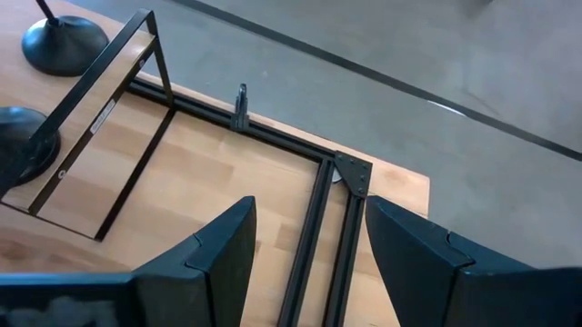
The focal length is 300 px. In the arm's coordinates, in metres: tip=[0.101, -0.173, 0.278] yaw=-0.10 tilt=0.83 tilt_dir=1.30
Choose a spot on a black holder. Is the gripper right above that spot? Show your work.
Black holder: pixel (65, 41)
Where the gripper would land: (256, 278)
Offset right in the picture: about -0.192 m
Offset up in the picture: about 0.180 m
Picture right, in the arm's axes = (cos(yaw), sin(yaw)) = (cos(-0.10), sin(-0.10)) = (0.995, -0.100)
Picture up, in the arm's axes = (-sin(yaw), cos(yaw)) = (0.100, 0.995)
Move = offset right * picture right + offset up * picture up = -0.192 * (0.995, -0.100) + 0.180 * (0.100, 0.995) = (-0.173, 0.198) m
New position = tip + move = (0.101, -0.173) + (-0.173, 0.198) = (-0.072, 0.025) m
Length of the move = sqrt((-0.173)^2 + 0.198^2) = 0.263 m
Lined up (within 0.02 m)? 0.263 >= 0.02, so no
